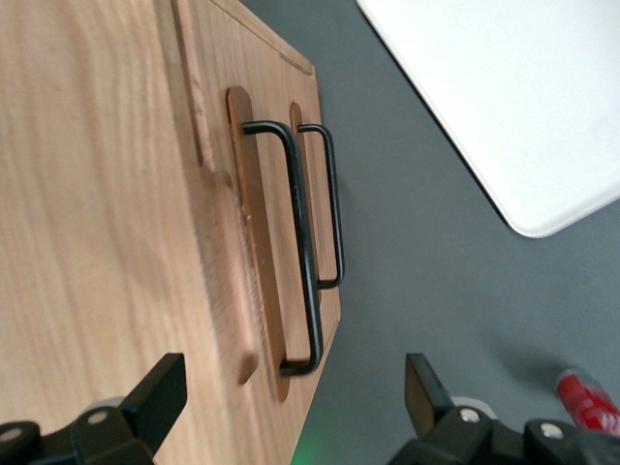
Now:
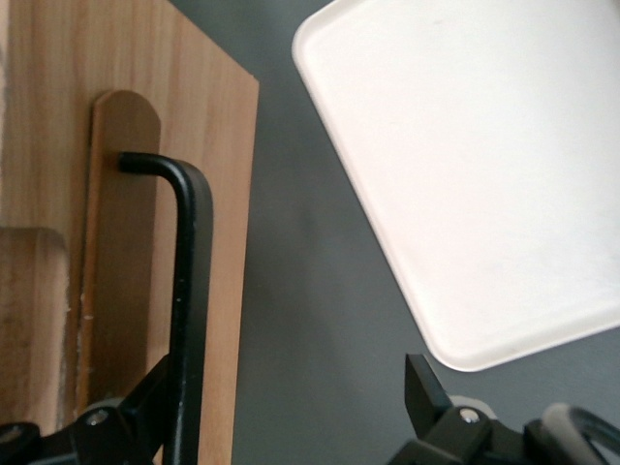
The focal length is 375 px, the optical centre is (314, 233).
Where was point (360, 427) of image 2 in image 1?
[455, 297]
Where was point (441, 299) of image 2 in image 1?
[512, 184]
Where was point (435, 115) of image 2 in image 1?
[494, 26]
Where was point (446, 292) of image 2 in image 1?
[516, 177]
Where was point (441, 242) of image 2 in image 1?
[508, 137]
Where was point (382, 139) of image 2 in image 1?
[448, 56]
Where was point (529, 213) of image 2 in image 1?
[582, 99]
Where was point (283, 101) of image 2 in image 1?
[351, 35]
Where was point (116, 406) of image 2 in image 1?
on the gripper
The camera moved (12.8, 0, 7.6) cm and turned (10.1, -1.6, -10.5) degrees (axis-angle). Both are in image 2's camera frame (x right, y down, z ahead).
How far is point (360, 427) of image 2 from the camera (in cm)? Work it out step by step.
In image 1: (455, 297)
Lens distortion: small
Corrected for the turn = (455, 297) rotated by (-10.1, 1.6, 10.5) degrees = (454, 397)
Parallax in x = 454 - 360 = 94 px
Pixels from centre = 454 - 314 = 140 px
Depth = (focal length * move right - pixels from centre * move ahead) / parallax = (375 * 12.8 - 140 * 7.6) / 94 = (4800 - 1064) / 94 = 3736 / 94 = 39.7 cm
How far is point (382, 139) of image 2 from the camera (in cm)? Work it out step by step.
In image 1: (448, 56)
Lens distortion: small
Corrected for the turn = (448, 56) rotated by (-10.1, 1.6, 10.5) degrees = (475, 156)
Parallax in x = 475 - 382 = 93 px
Pixels from centre = 475 - 314 = 161 px
Depth = (focal length * move right - pixels from centre * move ahead) / parallax = (375 * 12.8 - 161 * 7.6) / 93 = (4800 - 1223.6) / 93 = 3576.4 / 93 = 38.5 cm
